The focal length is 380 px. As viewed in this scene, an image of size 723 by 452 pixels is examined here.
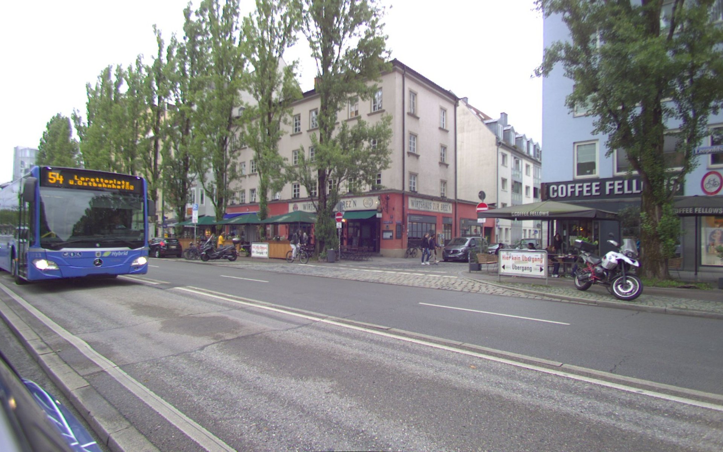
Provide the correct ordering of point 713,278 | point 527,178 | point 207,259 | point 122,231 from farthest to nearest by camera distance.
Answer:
1. point 527,178
2. point 207,259
3. point 713,278
4. point 122,231

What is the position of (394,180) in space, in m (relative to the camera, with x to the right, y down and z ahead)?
(2.77, -3.08, 26.83)

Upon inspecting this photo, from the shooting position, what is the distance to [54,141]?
234 ft

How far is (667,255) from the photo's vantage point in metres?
12.0

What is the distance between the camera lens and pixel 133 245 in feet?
33.7

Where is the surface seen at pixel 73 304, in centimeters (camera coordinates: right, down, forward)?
(-546, 151, 728)

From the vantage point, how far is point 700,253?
16.0m

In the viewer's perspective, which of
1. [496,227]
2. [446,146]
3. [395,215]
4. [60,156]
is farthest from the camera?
[60,156]

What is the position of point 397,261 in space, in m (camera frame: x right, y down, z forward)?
(2.77, 2.38, 25.37)

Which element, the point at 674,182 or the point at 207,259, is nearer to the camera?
the point at 674,182

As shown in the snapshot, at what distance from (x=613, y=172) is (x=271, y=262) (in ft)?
60.9

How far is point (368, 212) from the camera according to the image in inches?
1105

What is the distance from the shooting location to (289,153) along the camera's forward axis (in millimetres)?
34974

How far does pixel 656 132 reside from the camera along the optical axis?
1134cm

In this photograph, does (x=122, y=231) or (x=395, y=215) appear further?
(x=395, y=215)

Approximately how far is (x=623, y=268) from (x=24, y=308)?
42.3 feet

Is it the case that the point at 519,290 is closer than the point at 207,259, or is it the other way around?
the point at 519,290

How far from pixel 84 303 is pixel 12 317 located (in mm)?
1233

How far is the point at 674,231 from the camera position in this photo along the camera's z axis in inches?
469

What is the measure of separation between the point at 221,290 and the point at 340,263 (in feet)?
39.7

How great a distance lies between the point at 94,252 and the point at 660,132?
1624cm

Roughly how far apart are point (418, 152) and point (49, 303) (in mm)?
25367

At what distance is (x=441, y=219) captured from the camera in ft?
104
